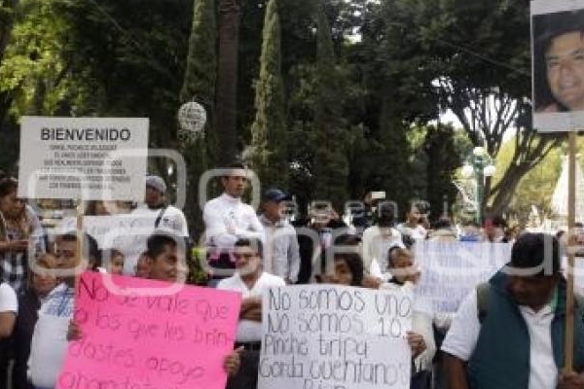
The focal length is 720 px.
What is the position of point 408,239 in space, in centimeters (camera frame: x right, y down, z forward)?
(169, 66, 1037)

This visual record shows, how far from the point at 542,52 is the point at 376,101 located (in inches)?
868

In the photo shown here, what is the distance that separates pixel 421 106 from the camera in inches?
931

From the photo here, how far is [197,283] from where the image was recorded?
24.1 ft

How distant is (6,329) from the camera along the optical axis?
4.21m

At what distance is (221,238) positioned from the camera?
6500 mm

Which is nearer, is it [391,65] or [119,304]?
[119,304]

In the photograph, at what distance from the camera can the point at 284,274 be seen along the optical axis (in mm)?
7332

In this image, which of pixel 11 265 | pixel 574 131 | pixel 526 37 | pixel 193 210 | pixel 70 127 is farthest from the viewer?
pixel 526 37

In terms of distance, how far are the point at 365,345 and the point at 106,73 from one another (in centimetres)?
2448

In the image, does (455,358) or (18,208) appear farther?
(18,208)

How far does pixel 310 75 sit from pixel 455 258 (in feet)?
61.4

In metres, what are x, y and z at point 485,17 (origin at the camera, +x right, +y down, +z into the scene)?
(5.70, -5.23, 21.23)

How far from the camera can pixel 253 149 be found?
818 inches

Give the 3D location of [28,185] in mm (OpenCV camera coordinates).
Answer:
(-1738, -60, 4759)

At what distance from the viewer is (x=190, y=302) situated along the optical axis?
12.7 feet

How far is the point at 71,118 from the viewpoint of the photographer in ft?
15.3

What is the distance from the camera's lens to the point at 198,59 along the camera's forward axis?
18.8m

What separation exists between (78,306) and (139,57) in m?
21.9

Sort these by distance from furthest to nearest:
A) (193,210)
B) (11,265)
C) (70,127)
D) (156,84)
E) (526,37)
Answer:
1. (156,84)
2. (526,37)
3. (193,210)
4. (11,265)
5. (70,127)

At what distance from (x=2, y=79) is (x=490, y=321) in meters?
26.3

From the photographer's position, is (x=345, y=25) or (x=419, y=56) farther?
(x=345, y=25)

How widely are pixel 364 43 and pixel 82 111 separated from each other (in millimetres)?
12014
